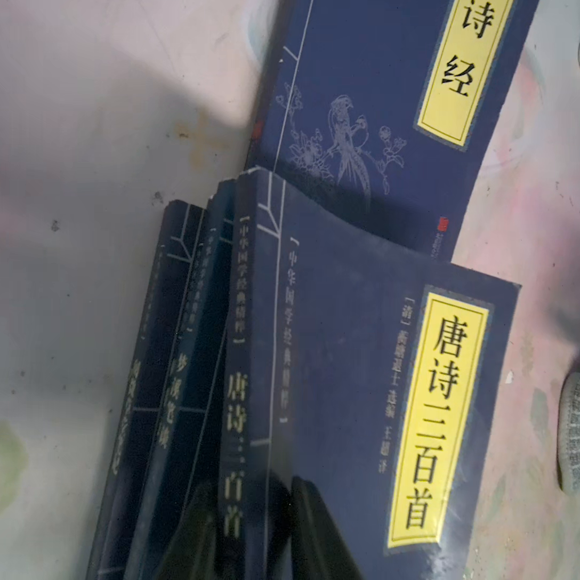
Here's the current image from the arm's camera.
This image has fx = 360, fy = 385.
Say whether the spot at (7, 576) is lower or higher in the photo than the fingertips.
lower
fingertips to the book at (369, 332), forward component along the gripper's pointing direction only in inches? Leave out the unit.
1.5
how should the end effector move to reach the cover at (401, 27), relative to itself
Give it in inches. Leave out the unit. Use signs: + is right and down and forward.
(+2.9, -4.5, +5.9)
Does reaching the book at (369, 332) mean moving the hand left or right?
right
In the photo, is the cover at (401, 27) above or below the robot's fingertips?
above
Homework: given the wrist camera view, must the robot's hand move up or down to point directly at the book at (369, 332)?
up
